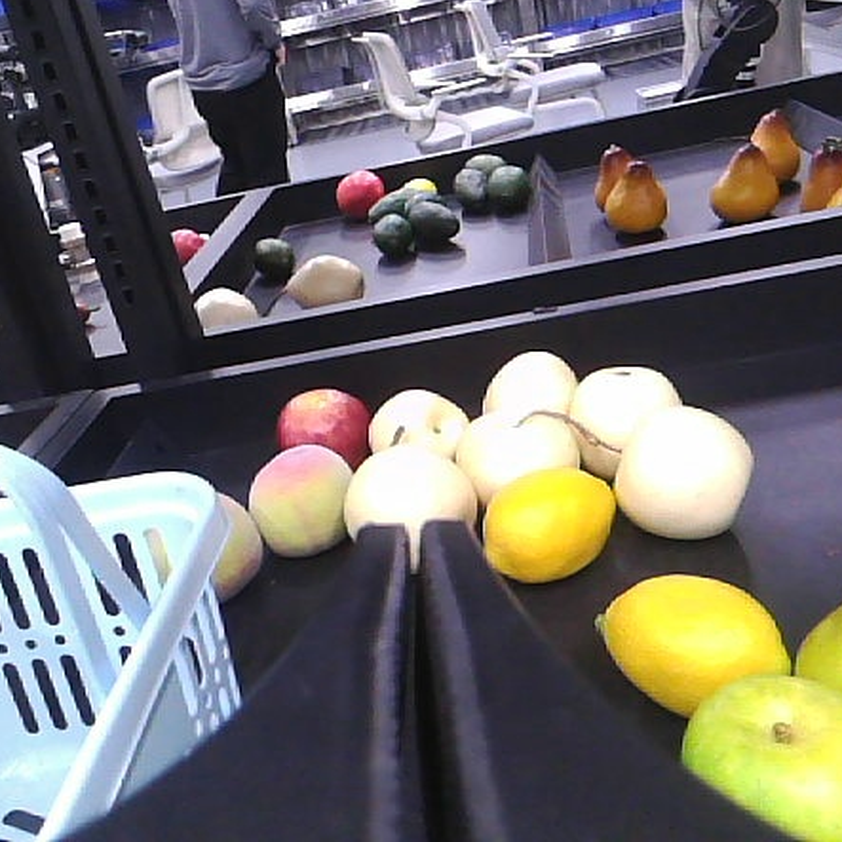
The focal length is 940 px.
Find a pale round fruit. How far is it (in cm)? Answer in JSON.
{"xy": [687, 462], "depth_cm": 55.4}
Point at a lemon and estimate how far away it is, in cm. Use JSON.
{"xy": [683, 633], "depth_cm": 43.6}
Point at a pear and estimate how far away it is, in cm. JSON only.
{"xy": [746, 194], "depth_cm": 109.7}
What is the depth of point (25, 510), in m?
0.300
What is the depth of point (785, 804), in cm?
33.0
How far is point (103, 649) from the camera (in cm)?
32.6
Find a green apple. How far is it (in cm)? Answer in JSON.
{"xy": [780, 742], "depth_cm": 35.1}
